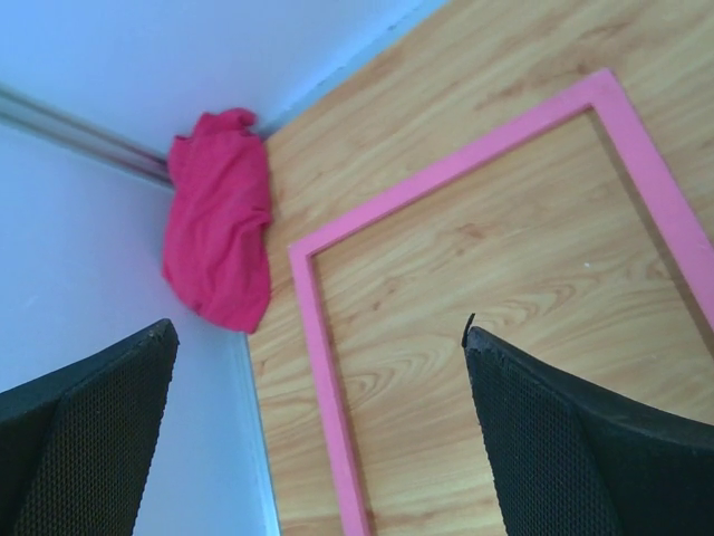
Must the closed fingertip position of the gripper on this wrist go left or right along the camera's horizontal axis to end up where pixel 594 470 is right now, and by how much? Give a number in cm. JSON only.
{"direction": "right", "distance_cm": 5.1}

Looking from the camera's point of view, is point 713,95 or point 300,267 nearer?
point 713,95

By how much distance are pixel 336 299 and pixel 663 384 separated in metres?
0.28

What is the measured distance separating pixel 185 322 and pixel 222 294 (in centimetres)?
8.0

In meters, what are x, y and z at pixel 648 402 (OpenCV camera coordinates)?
(0.197, 0.091, 0.338)

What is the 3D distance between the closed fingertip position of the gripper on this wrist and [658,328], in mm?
293

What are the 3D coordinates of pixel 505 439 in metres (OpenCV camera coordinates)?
(0.035, 0.041, 0.118)

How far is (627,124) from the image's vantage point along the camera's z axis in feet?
1.21

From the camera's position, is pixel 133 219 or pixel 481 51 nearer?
pixel 481 51

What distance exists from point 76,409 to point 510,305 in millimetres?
362

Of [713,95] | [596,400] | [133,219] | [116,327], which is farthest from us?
[133,219]

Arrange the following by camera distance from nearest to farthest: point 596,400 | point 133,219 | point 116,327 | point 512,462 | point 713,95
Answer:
point 596,400, point 512,462, point 713,95, point 116,327, point 133,219

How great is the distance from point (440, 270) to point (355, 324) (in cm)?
10.2

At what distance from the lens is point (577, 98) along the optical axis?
39.6 centimetres

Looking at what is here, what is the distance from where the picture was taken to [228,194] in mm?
563

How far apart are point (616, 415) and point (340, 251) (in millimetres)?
434

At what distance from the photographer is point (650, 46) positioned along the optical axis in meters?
0.38

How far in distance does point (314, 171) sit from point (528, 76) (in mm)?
242

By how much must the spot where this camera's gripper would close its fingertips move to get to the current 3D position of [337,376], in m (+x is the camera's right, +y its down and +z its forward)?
(-0.008, 0.089, 0.332)

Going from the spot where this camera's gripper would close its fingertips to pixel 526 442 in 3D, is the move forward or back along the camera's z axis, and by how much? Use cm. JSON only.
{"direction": "back", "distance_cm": 4.2}

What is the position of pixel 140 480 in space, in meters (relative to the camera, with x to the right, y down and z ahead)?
(-0.055, 0.054, 0.117)

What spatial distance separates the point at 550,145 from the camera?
410 mm

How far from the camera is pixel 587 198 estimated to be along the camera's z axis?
38.6 cm

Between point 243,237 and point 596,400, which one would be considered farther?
point 243,237

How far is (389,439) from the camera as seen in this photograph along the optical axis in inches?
17.20

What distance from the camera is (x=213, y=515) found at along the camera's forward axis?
502 mm

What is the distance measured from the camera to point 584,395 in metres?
0.09
